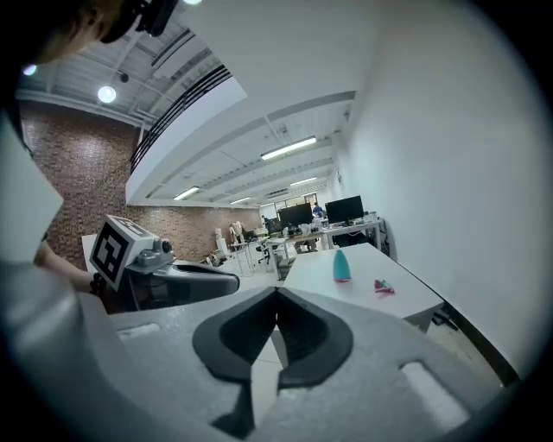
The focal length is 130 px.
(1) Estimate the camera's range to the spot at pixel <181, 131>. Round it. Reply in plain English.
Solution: It's 1.3 meters away.
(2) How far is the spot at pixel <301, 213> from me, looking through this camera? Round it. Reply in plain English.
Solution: Approximately 2.2 meters.
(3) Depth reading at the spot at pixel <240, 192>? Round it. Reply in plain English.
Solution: 4.4 meters from the camera.
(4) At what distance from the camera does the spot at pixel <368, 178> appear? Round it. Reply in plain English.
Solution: That's 1.9 meters.
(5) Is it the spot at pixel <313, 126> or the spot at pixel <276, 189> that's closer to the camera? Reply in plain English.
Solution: Looks like the spot at pixel <313, 126>.
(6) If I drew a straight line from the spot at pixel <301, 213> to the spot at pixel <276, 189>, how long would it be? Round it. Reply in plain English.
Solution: They're about 2.5 meters apart.
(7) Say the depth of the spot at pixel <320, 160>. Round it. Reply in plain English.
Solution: Looks like 3.9 meters.
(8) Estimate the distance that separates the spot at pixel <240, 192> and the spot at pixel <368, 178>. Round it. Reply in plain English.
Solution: ~3.8 meters
